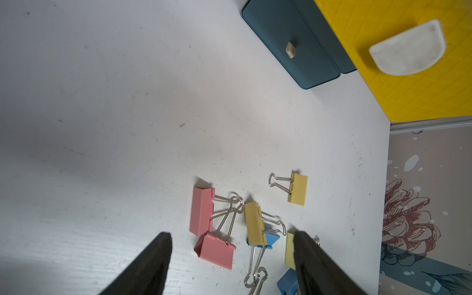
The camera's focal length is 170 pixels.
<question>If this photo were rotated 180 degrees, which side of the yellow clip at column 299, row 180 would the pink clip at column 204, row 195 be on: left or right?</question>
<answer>right</answer>
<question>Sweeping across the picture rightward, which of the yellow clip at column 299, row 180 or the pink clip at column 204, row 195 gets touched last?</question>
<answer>the yellow clip</answer>
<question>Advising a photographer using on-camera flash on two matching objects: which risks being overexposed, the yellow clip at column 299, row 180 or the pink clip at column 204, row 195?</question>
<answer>the pink clip</answer>
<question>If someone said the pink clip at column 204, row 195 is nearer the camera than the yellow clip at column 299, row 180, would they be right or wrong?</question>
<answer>right</answer>
